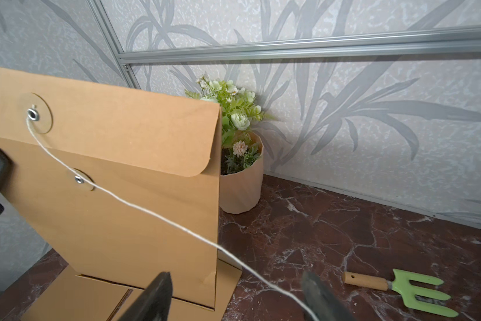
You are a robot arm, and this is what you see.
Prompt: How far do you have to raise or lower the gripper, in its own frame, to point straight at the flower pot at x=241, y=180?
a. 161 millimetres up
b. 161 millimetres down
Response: b

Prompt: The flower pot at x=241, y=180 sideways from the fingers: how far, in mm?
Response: 14 millimetres right

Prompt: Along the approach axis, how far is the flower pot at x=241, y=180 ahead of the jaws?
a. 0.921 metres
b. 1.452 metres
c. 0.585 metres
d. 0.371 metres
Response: d

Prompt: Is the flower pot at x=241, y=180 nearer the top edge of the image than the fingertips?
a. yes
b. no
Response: a

